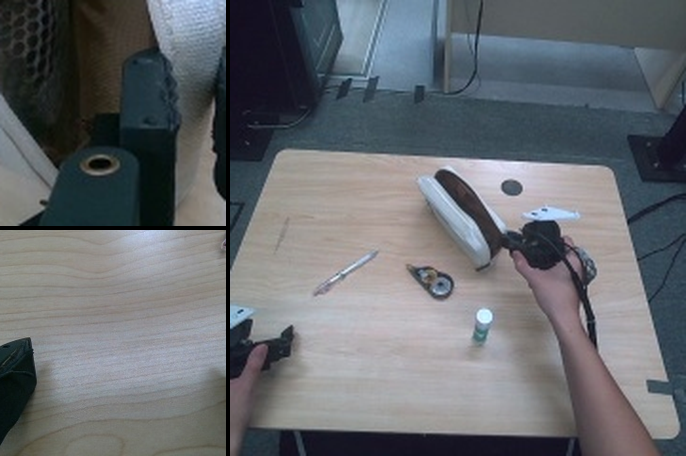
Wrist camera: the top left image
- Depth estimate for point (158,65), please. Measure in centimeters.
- 9.2 centimetres
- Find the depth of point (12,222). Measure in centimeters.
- 18.6 centimetres
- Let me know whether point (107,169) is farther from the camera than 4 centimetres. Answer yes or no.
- yes
